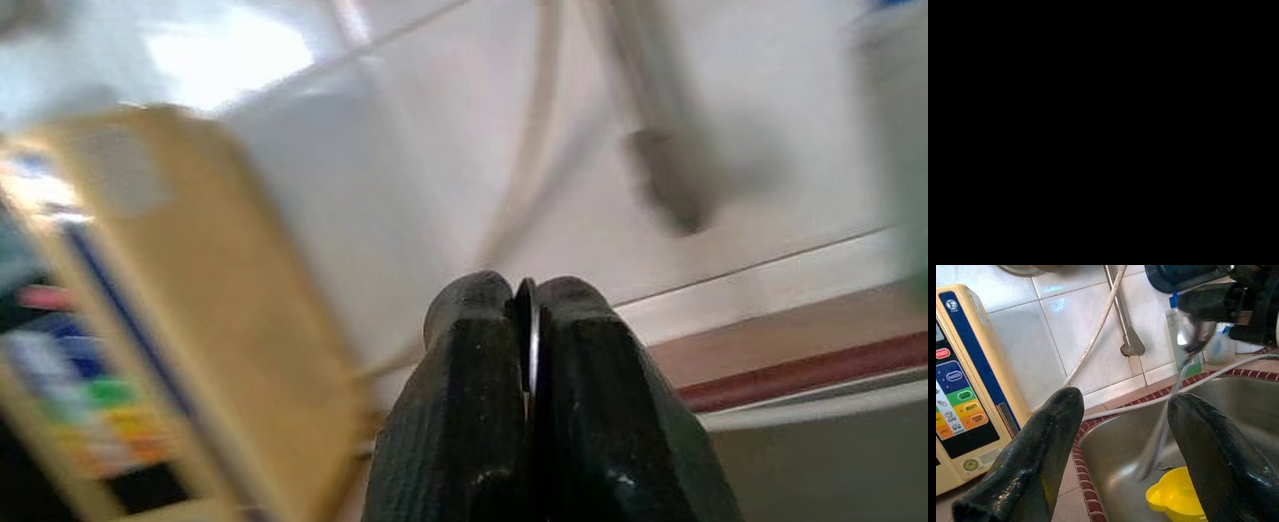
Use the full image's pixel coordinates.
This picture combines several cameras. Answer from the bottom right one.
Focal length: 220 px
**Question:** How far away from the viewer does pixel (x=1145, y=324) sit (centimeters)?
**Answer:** 54.4

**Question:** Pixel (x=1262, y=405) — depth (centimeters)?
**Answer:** 45.4

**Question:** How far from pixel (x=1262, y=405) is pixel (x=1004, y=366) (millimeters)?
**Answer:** 511

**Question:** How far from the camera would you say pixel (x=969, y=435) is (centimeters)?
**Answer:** 30.4

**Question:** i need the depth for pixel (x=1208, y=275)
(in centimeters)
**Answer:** 51.1

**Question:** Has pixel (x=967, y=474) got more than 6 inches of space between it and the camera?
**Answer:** Yes

